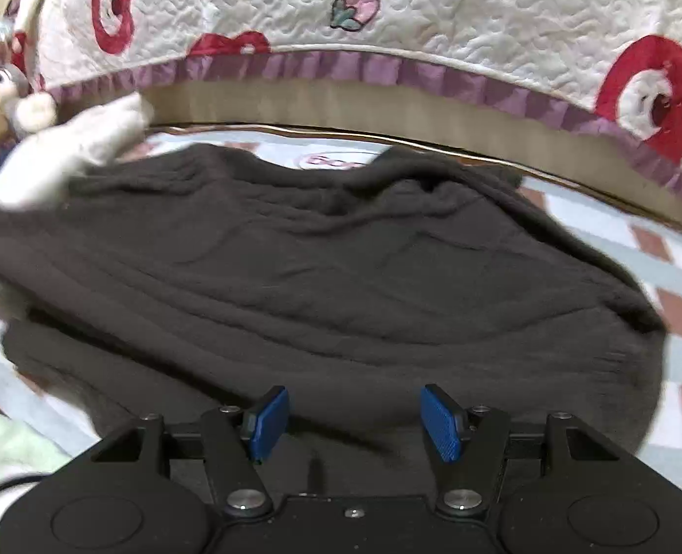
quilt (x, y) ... (456, 19)
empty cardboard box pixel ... Can't see any empty cardboard box.
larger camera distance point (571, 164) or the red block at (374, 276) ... No red block in this image.
